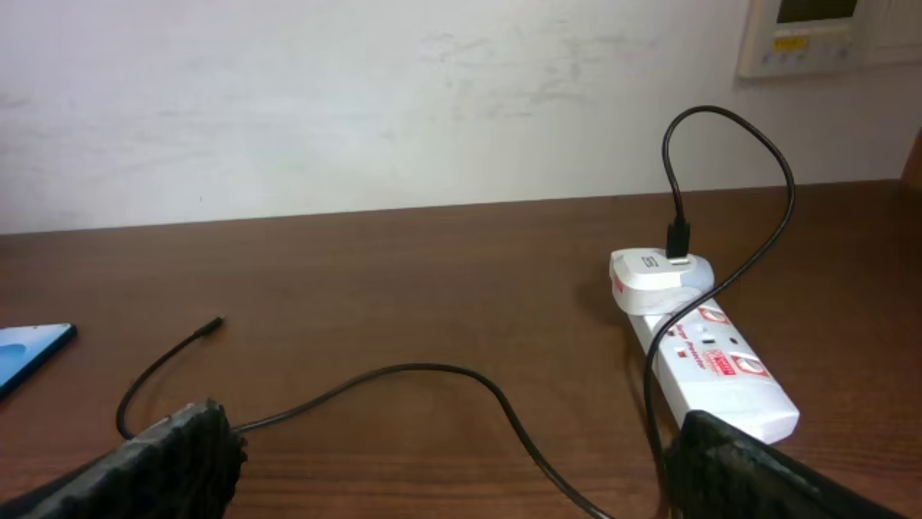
In the gripper's forward direction, the gap from the tips to the socket located at (713, 353) measures 7.4 inches.
The horizontal offset in the image from the tool tip to the socket located at (713, 353) is 6.8 inches to the right.
